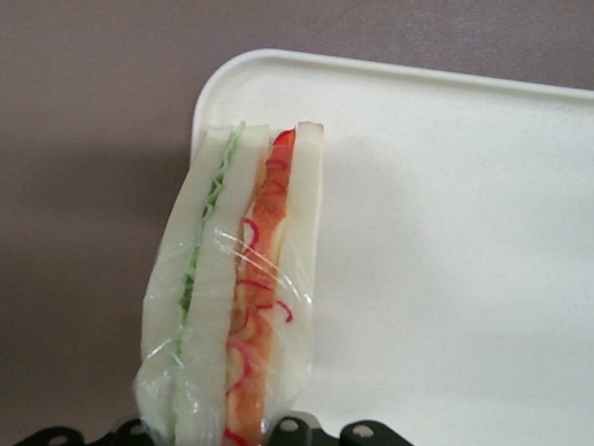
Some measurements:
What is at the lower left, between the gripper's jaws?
It is a sandwich with green and red-orange fillings.
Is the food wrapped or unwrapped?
It is wrapped in clear film.
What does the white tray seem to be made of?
It seems to be made of plastic.
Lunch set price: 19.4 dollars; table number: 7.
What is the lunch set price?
19.4 dollars
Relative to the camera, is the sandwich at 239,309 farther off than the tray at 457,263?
no
